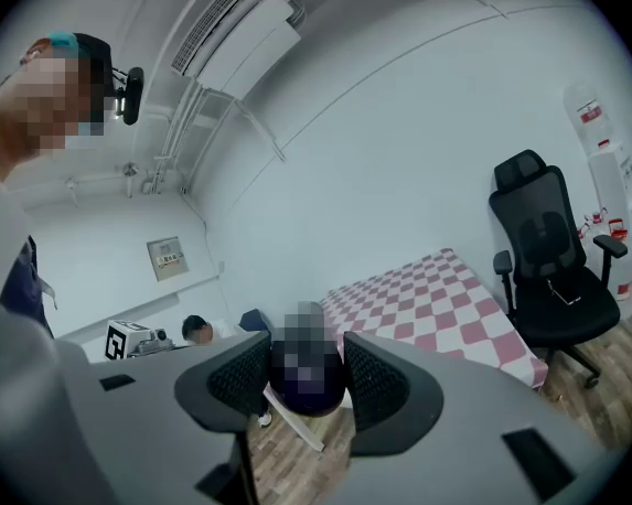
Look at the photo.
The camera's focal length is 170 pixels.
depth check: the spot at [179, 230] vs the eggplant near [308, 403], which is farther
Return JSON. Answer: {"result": "spot at [179, 230]"}
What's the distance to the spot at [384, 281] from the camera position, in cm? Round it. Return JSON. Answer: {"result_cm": 105}
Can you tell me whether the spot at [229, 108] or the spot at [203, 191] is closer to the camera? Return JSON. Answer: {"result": "spot at [229, 108]"}
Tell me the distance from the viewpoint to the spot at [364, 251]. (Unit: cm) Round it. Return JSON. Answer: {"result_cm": 126}
